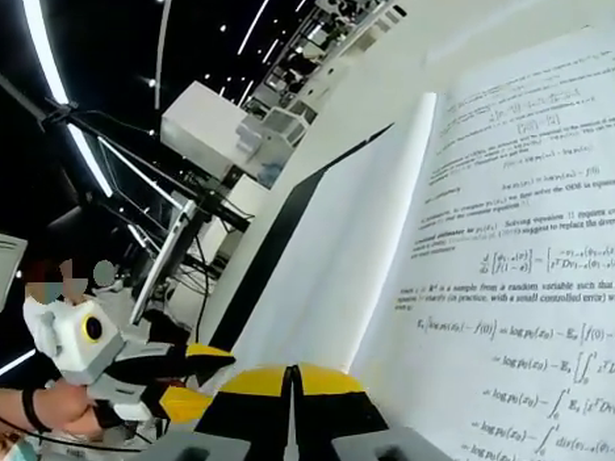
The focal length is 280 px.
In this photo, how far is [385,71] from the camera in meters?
0.413

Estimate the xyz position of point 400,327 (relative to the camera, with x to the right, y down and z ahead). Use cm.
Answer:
(3.7, 3.8, 10.1)

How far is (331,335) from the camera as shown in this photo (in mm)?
138

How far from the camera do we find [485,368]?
6.1 cm

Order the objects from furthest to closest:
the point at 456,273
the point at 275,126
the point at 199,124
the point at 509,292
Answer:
the point at 199,124 → the point at 275,126 → the point at 456,273 → the point at 509,292

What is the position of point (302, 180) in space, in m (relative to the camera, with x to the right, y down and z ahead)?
(-0.007, -0.078, 0.430)

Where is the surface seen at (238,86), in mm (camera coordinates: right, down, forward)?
(-1334, -2944, 4939)

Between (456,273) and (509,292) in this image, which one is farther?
(456,273)

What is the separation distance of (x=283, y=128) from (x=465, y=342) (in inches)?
132.44

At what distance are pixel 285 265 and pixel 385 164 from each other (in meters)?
0.134

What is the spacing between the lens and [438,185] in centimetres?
13.0

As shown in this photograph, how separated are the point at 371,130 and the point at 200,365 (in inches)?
12.16

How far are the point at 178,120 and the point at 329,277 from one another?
4731mm

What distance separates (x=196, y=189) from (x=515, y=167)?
0.582 meters

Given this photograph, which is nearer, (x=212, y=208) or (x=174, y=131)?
(x=212, y=208)

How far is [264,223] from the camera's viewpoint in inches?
18.90

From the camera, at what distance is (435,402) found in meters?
0.068

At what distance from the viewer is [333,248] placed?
0.660 feet

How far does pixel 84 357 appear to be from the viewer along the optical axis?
0.530 feet

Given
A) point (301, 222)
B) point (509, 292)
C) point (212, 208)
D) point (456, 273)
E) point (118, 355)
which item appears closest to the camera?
point (509, 292)

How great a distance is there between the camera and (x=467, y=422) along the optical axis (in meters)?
0.054

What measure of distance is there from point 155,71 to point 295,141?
92.52 inches

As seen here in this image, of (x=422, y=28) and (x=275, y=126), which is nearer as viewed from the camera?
(x=422, y=28)
